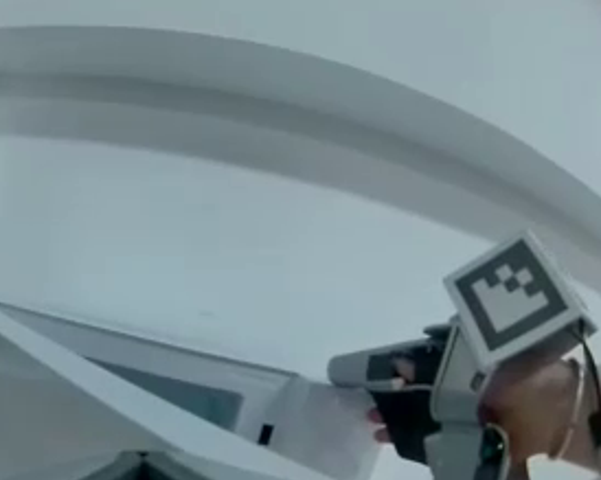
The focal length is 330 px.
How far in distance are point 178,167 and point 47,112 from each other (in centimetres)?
30.8

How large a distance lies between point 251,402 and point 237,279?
1.056 ft

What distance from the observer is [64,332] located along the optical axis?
9.79 inches

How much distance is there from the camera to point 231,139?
0.65 m

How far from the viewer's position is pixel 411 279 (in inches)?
28.75

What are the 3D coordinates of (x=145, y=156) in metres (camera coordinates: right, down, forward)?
(-0.279, -0.168, 0.581)

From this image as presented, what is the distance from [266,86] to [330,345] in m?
0.50

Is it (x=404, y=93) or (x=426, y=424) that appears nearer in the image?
(x=426, y=424)

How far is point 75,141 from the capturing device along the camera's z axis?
53.8 cm

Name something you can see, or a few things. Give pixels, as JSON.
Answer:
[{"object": "open door", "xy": [86, 378]}]

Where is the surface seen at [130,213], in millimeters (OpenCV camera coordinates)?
(-300, -56, 551)

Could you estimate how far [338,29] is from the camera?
1.875ft

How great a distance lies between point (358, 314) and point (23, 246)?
26.21 inches

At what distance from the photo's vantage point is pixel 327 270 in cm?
66.6

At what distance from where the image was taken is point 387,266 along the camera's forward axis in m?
0.71

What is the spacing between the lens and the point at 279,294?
2.045ft

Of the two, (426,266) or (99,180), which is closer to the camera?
(99,180)
